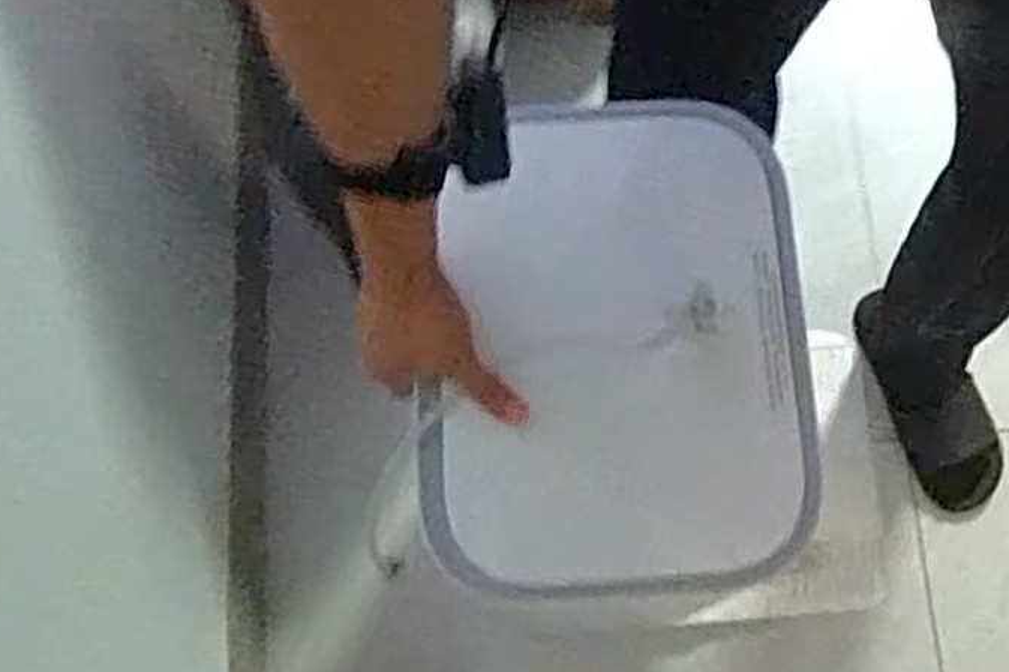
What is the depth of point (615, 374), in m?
0.64
